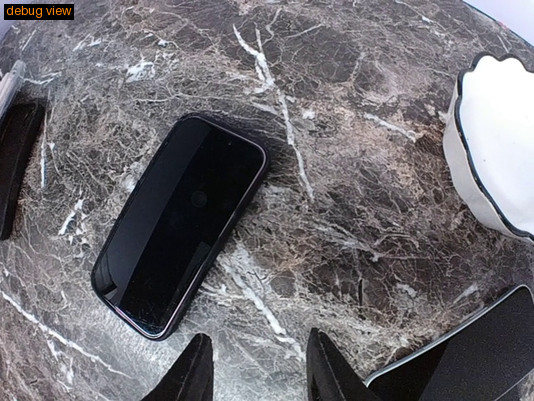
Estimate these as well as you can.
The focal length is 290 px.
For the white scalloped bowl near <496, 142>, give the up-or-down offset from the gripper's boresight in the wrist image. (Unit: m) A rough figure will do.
Looking through the wrist camera, the vertical separation between the gripper's forward line and the white scalloped bowl near <496, 142> is 0.06 m up.
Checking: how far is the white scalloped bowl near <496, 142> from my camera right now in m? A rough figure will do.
In this image, the depth of the white scalloped bowl near <496, 142> is roughly 0.15 m.
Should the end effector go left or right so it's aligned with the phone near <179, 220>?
For alignment with the phone near <179, 220>, the direction of travel is left.
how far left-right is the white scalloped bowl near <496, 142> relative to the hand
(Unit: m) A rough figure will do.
To line the gripper up with the white scalloped bowl near <496, 142>, it needs to move 0.17 m to the right.
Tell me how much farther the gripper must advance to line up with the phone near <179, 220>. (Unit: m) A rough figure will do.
To be level with the phone near <179, 220>, the gripper must still advance 0.09 m.
